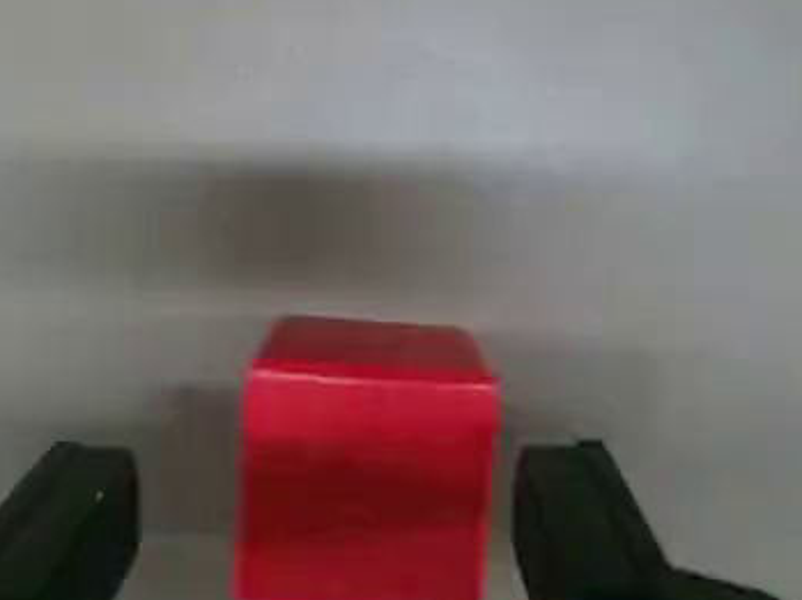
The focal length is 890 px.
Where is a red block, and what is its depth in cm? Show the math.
Position in the image: (371, 467)
Endpoints: (238, 458), (492, 476)
Span in the image = sqrt((492 - 238)^2 + (476 - 458)^2) = 255 px
Real span ≈ 4.9 cm
Distance = focal length * real span / span in the image = 890 * 4.9 / 255 = 17.1 cm
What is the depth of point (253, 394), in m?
0.170
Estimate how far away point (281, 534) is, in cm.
17.1
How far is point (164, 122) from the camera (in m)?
0.214
